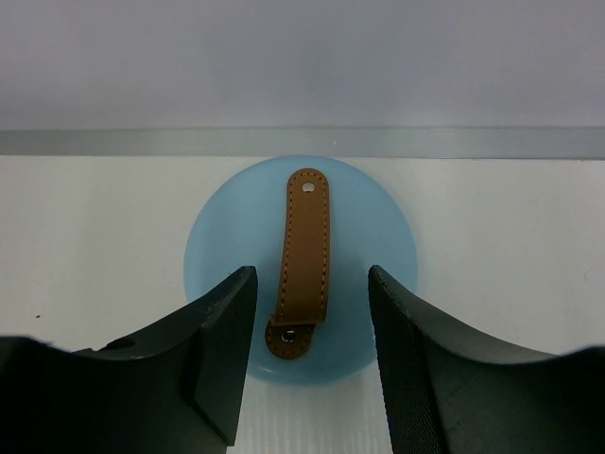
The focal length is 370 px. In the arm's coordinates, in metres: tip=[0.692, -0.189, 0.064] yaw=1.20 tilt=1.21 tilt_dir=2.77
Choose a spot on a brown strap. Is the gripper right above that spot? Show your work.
Brown strap: at (301, 309)
Spot straight below the gripper: (310, 288)
Gap right in the picture ~ -0.003 m
Gap up in the picture ~ -0.013 m
Picture right, in the arm's axes = (cos(yaw), sin(yaw)) = (cos(1.20), sin(1.20)) = (0.362, 0.932)
Picture up, in the arm's axes = (-sin(yaw), cos(yaw)) = (-0.932, 0.362)
Move = gap right * picture right + gap up * picture up = -0.003 * (0.362, 0.932) + (-0.013) * (-0.932, 0.362) = (0.011, -0.008) m
Target = tip + move = (0.692, -0.189) + (0.011, -0.008) = (0.703, -0.197) m
Distance to move = sqrt(0.011**2 + (-0.008)**2) = 0.014 m
Lined up (within 0.02 m)? 0.014 < 0.02, so yes
